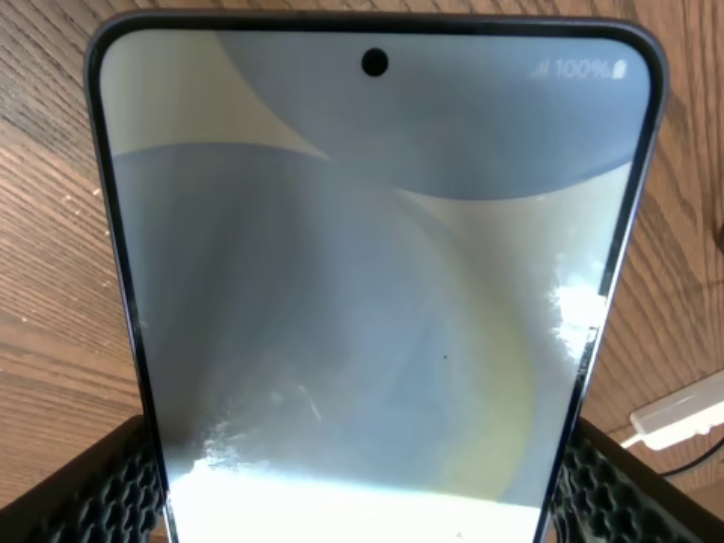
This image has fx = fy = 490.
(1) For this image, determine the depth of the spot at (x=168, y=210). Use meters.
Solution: 0.070 m
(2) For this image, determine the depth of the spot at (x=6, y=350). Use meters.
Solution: 0.219 m
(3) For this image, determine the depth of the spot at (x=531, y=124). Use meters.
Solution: 0.064 m
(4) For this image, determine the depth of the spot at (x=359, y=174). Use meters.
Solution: 0.067 m
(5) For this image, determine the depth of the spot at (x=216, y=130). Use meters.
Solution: 0.065 m
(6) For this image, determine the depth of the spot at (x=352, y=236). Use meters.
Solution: 0.071 m
